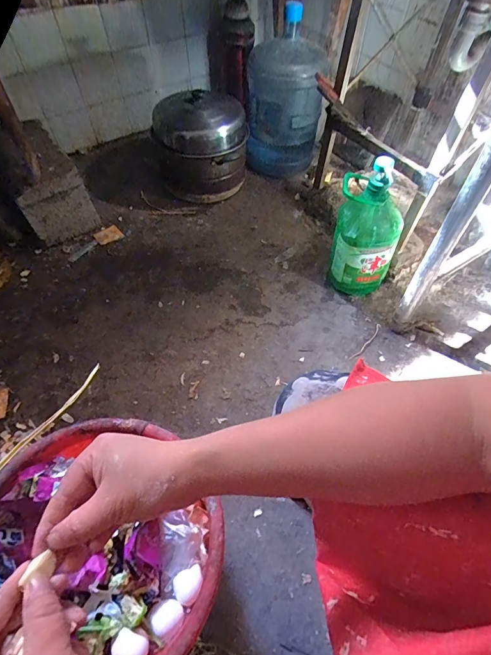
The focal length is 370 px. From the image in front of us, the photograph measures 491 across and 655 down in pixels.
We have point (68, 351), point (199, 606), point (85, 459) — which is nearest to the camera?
point (85, 459)

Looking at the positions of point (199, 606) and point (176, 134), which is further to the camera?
point (176, 134)

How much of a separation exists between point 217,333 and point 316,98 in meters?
0.87

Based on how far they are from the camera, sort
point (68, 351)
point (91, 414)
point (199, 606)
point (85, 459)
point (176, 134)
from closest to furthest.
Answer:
point (85, 459) → point (199, 606) → point (91, 414) → point (68, 351) → point (176, 134)

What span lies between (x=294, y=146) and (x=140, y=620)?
1.36m

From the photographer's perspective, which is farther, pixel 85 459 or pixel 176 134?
pixel 176 134

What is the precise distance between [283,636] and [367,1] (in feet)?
4.51

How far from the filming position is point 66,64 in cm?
128.8

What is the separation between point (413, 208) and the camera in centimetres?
96.3

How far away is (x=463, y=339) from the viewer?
3.295ft

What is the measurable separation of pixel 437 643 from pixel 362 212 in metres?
0.81

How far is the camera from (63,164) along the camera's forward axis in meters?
1.17

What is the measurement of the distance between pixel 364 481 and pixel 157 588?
418mm

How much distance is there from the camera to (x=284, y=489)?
0.928 ft

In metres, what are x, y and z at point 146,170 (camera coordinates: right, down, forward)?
(-0.355, -0.561, 1.305)

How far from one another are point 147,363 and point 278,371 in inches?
13.43

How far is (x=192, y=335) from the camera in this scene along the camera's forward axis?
101.4 centimetres

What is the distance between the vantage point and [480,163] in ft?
2.05

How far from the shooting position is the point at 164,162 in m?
1.23

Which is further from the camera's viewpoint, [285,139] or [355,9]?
[285,139]

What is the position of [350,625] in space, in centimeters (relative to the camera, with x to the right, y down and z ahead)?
(9.0, 25.5, 32.0)

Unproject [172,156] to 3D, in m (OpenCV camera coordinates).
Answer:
(-0.241, -0.563, 1.200)

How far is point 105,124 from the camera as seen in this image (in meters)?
1.50
